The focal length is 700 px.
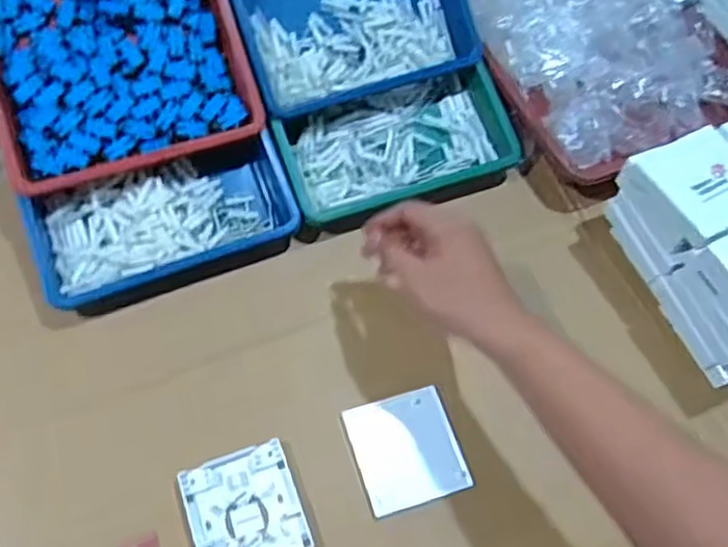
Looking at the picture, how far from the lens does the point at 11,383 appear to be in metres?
0.583

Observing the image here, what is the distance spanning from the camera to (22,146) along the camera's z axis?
0.594m

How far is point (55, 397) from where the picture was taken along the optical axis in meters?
0.584

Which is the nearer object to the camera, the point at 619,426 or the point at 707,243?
the point at 619,426

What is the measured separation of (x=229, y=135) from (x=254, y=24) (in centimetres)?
12.0

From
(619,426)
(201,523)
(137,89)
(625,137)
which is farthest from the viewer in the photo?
(625,137)

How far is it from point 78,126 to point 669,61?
0.617 metres

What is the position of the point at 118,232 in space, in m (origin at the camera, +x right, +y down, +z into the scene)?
(-0.226, -0.037, 0.622)

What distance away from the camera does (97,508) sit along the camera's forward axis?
21.88 inches

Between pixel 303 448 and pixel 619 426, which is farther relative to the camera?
pixel 303 448

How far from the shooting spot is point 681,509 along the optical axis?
442 mm

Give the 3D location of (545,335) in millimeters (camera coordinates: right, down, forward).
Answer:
(121, 40, 496)

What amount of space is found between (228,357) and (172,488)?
112 mm

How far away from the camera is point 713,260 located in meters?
0.595

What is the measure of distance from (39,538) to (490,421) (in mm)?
378

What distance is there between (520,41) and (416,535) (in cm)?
49.6

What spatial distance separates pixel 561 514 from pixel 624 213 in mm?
274

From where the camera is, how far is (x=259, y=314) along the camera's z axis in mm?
613

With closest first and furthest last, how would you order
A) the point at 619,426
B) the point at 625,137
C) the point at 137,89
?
the point at 619,426 < the point at 137,89 < the point at 625,137

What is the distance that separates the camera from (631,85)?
74.7 centimetres

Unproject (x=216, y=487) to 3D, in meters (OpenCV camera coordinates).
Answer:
(-0.119, 0.169, 0.570)

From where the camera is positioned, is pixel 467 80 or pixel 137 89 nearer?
pixel 137 89

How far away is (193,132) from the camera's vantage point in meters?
0.637
